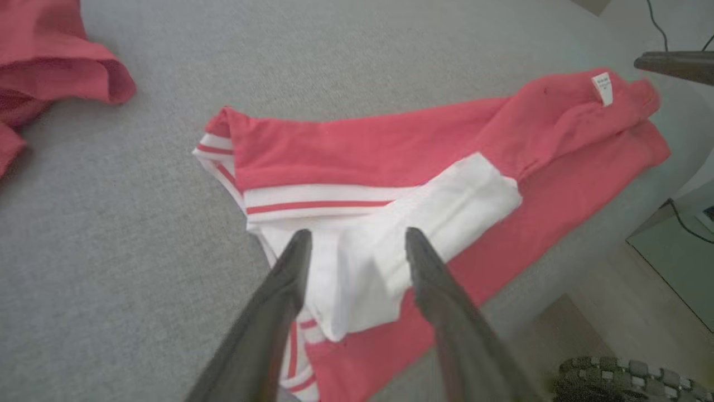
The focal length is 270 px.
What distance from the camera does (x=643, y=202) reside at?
0.878 ft

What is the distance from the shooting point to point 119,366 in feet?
0.39

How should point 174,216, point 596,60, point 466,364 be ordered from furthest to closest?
point 596,60, point 174,216, point 466,364

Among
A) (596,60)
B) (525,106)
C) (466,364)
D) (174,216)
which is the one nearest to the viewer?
(466,364)

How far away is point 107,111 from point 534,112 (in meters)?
0.31

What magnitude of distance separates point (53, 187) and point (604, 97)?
1.447 feet

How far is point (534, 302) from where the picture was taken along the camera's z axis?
0.20m

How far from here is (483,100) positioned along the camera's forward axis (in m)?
0.23

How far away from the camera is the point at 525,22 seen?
363 mm

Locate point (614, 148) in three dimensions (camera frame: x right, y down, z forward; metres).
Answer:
(0.248, -0.063, 0.254)

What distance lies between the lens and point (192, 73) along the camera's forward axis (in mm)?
203

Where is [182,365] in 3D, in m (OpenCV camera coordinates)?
(-0.083, 0.072, 0.126)

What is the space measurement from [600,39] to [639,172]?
11.76 inches

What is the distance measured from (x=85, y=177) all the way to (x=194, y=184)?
0.06m

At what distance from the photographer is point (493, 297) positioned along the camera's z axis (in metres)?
0.19

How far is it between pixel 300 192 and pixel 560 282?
21.6 cm

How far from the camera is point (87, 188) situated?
14.8 centimetres

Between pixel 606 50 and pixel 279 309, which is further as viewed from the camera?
pixel 606 50

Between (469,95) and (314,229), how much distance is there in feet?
0.65

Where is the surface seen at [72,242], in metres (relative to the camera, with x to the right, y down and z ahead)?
(-0.148, 0.015, 0.135)

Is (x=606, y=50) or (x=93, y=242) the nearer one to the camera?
(x=93, y=242)

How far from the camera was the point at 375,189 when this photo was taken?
16.5cm
